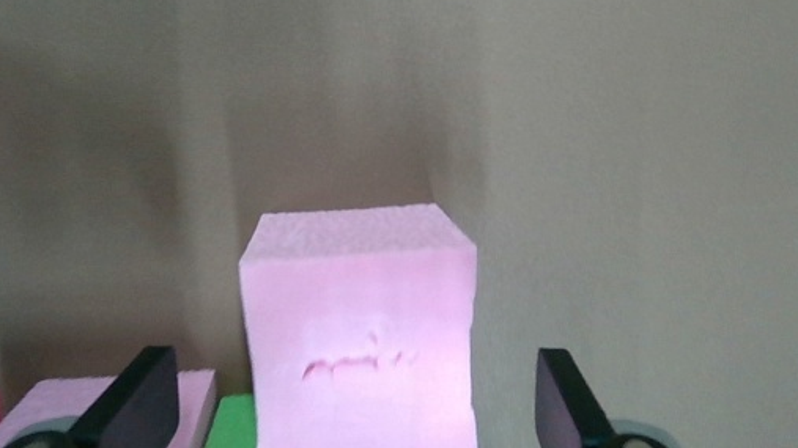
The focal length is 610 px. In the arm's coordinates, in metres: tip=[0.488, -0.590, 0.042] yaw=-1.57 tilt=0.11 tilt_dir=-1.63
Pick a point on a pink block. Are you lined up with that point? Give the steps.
Pink block: at (356, 294)
Spot straight below the gripper: (357, 383)
Error right in the image: about 0.000 m
Error up in the image: about 0.030 m
Image right, in the arm's axes = (cos(yaw), sin(yaw)) = (cos(-1.57), sin(-1.57)) = (0.001, -1.000)
Image up, in the arm's axes = (-sin(yaw), cos(yaw)) = (1.000, 0.001)
Move = error right * image right + error up * image up = 0.000 * (0.001, -1.000) + 0.030 * (1.000, 0.001) = (0.030, 0.000) m
Goal = tip + move = (0.488, -0.590) + (0.030, 0.000) = (0.518, -0.590) m
Length of the move = sqrt(0.030^2 + 0.000^2) = 0.030 m
Lined up (within 0.02 m)? 0.030 >= 0.02, so no
